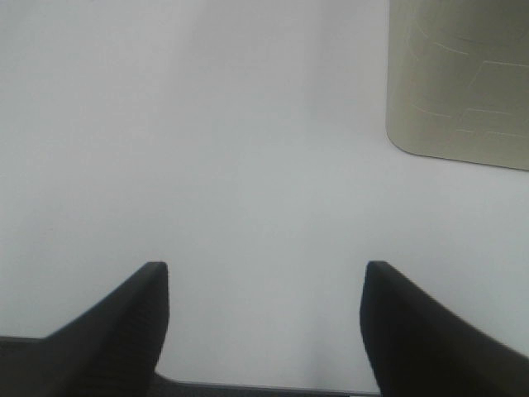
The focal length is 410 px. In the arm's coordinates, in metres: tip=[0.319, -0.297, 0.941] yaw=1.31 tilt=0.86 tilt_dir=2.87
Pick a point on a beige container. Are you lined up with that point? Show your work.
Beige container: at (459, 78)
Spot straight below the gripper: (252, 363)
Gap right in the image ≈ 0.157 m
Gap up in the image ≈ 0.196 m
Image right, in the arm's axes = (cos(yaw), sin(yaw)) = (cos(1.31), sin(1.31)) = (0.258, 0.966)
Image up, in the arm's axes = (-sin(yaw), cos(yaw)) = (-0.966, 0.258)
Move = gap right × image right + gap up × image up = 0.157 × (0.258, 0.966) + 0.196 × (-0.966, 0.258) = (-0.149, 0.202) m
Target = tip + move = (0.319, -0.297) + (-0.149, 0.202) = (0.170, -0.095) m
Length of the move = √((-0.149)² + 0.202²) = 0.251 m
Lined up (within 0.02 m)? 0.251 ≥ 0.02, so no
